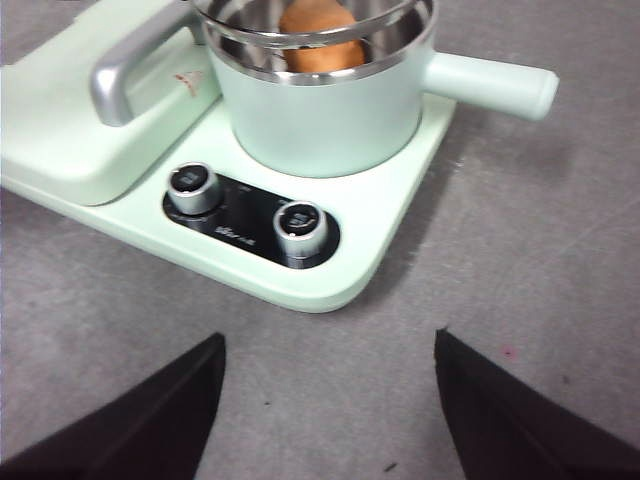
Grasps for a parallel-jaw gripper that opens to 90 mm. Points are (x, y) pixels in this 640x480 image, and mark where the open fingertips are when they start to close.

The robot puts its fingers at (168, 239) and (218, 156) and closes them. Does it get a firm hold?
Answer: No

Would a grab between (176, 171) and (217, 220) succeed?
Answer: Yes

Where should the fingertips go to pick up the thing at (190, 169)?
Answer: [[166, 167], [228, 225]]

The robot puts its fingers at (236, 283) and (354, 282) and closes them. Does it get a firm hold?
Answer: No

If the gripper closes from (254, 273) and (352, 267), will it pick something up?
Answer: No

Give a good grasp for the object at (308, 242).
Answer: [[260, 240], [342, 228]]

